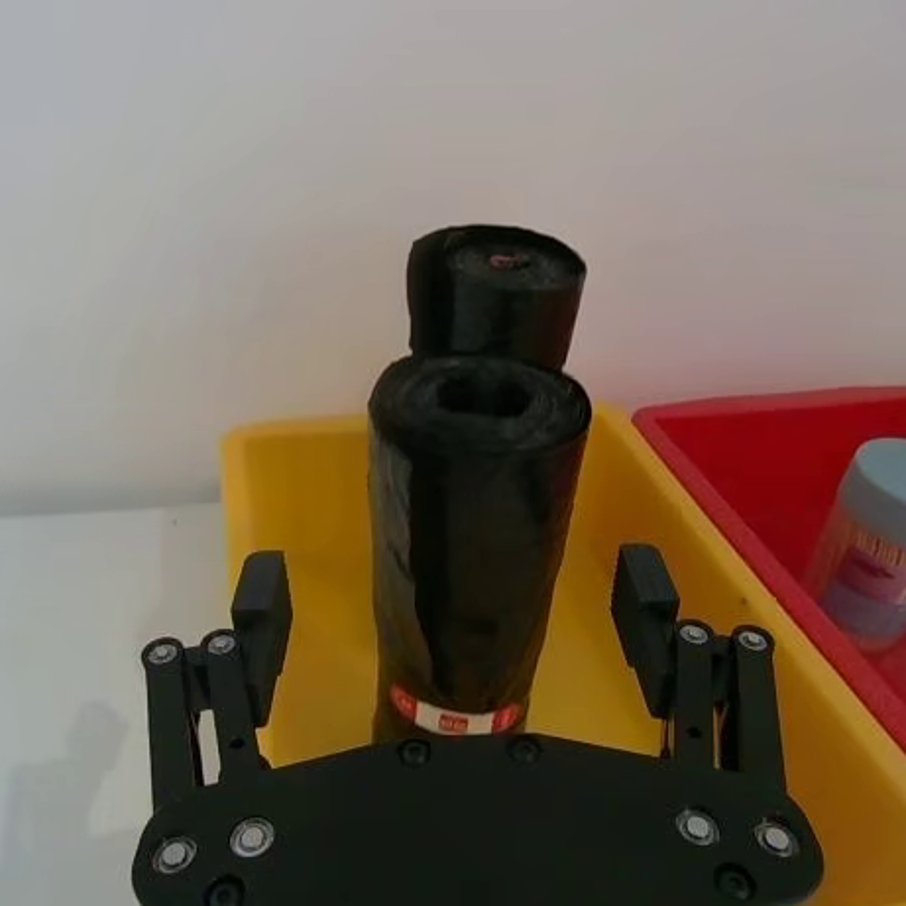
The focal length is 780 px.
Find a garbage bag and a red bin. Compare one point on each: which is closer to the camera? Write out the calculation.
Garbage bag: pixel (474, 521), depth: about 16.7 cm
Red bin: pixel (785, 464), depth: about 42.2 cm
Comparison: 16.7 < 42.2
Answer: garbage bag
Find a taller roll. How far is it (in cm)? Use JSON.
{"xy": [494, 295], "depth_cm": 23.6}
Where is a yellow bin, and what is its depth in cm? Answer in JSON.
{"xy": [291, 472], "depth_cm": 36.0}
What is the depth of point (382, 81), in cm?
32.5
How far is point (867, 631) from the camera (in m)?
0.348
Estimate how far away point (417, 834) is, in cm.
10.3
